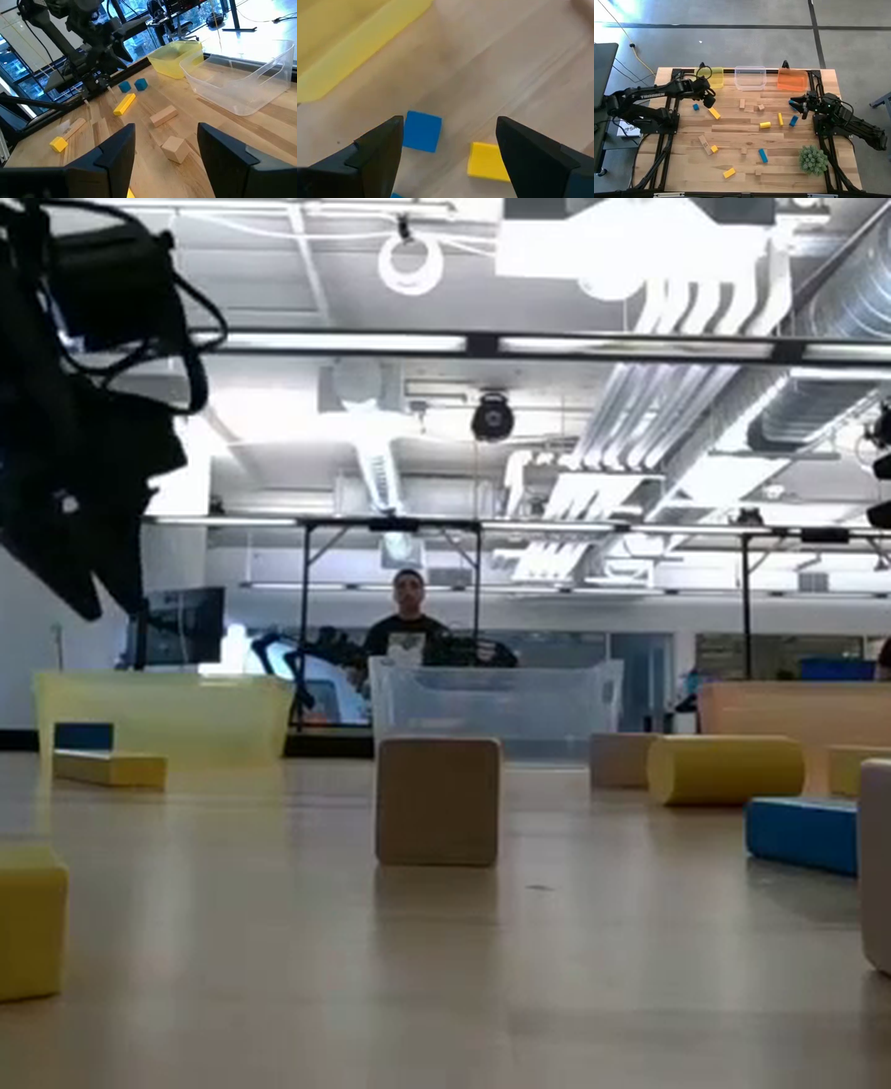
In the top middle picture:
vertical offset of the blue cube located at column 422, row 130 from the tool axis in the gripper frame? Answer in a sentence.
=> To line the gripper up with the blue cube located at column 422, row 130 in its own frame, it must move 4.0cm down.
Quick one: is the blue cube located at column 422, row 130 leftward of the tool tip? (Y/N)
=> Y.
Is the gripper going to be short of the blue cube located at column 422, row 130 even after moving 3cm in the direction it points? (Y/N)
=> Y.
